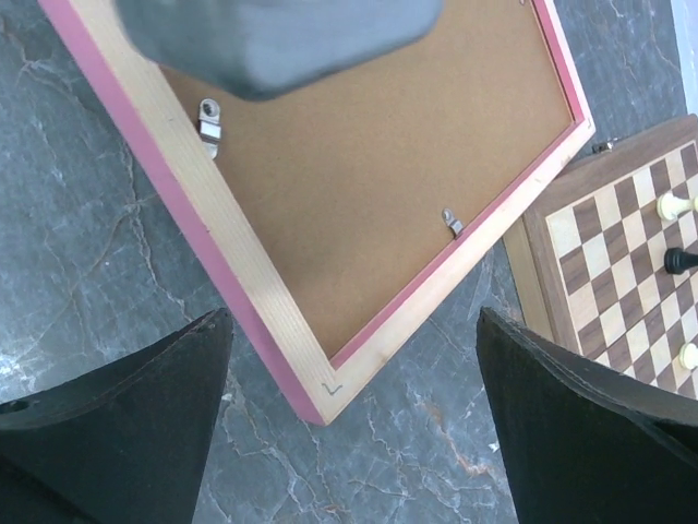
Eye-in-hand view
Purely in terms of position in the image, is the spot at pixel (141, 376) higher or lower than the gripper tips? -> lower
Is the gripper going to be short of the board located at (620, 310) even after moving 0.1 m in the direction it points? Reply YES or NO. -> YES
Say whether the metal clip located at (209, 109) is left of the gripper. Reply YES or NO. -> YES
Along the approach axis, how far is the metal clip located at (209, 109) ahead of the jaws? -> 0.073 m
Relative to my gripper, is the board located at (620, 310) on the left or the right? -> right
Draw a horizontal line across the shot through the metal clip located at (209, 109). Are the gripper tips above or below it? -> below
